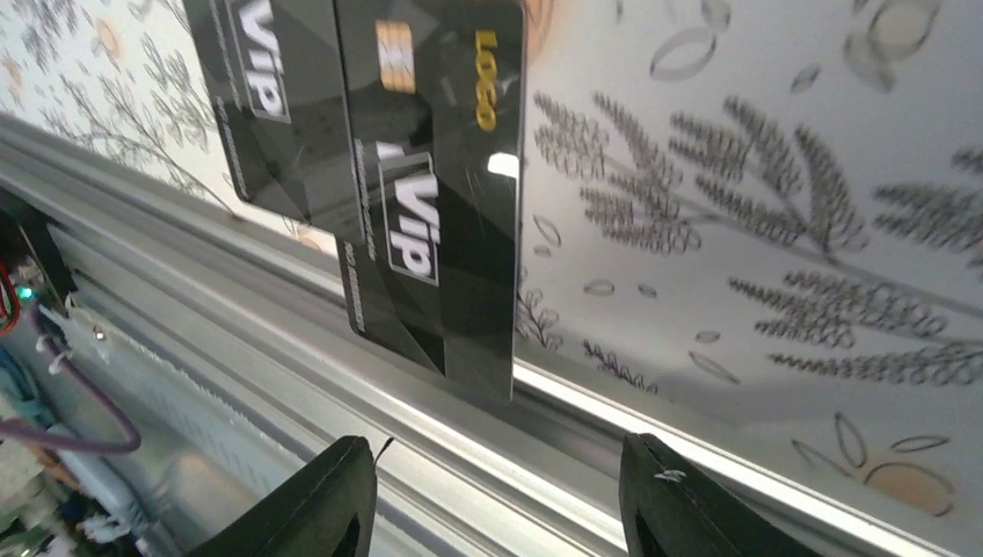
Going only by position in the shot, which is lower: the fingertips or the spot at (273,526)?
The spot at (273,526).
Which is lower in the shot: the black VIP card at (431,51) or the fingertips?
The fingertips.
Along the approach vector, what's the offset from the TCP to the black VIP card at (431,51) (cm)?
Roughly 2.6 cm.
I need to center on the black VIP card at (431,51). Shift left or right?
Left.
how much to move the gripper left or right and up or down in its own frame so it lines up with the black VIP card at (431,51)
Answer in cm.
1.4 cm to the left, then 7.1 cm up.
